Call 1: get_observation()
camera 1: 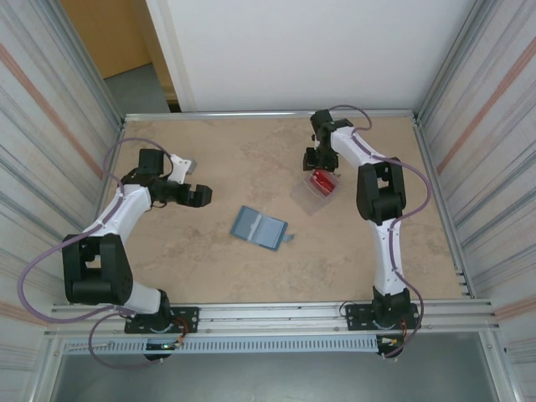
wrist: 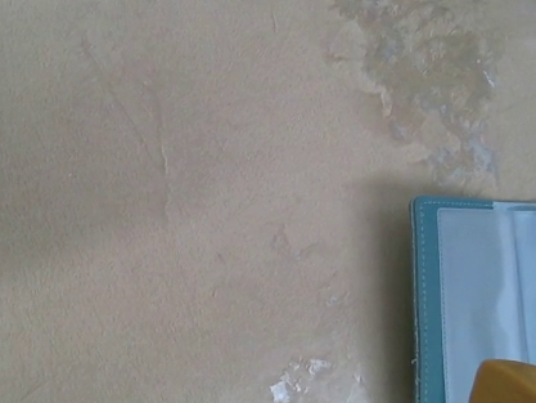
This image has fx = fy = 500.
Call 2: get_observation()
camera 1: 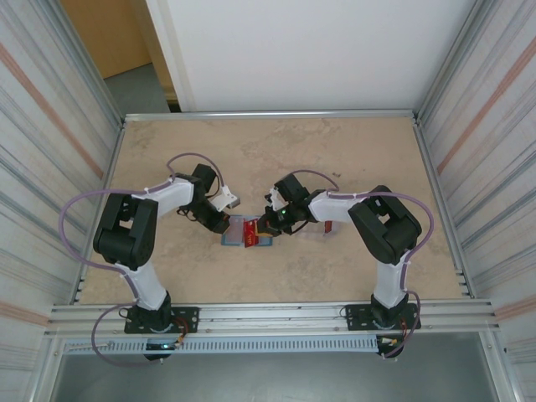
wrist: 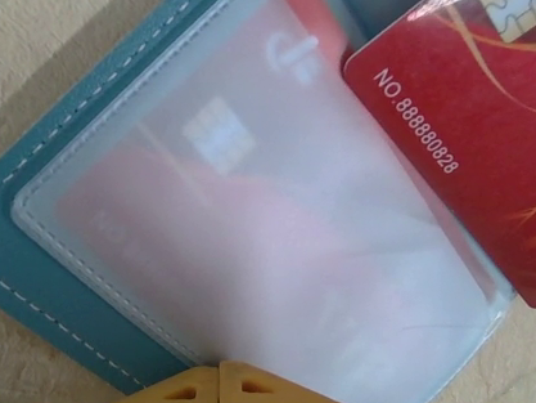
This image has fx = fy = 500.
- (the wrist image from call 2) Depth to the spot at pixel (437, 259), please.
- 10.9 centimeters
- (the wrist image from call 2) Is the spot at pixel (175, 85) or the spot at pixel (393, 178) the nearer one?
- the spot at pixel (175, 85)
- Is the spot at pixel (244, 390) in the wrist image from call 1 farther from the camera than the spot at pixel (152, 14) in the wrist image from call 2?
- yep
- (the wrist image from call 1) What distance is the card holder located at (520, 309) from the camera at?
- 25.9 centimeters
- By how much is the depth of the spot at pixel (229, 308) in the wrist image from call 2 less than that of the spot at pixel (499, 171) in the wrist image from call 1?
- 18.5 centimeters
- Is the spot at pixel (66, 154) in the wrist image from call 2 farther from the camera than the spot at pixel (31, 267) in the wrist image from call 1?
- nope
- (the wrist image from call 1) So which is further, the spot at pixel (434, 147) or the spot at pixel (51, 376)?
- the spot at pixel (434, 147)
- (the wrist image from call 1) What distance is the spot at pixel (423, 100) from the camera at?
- 26.2 centimeters
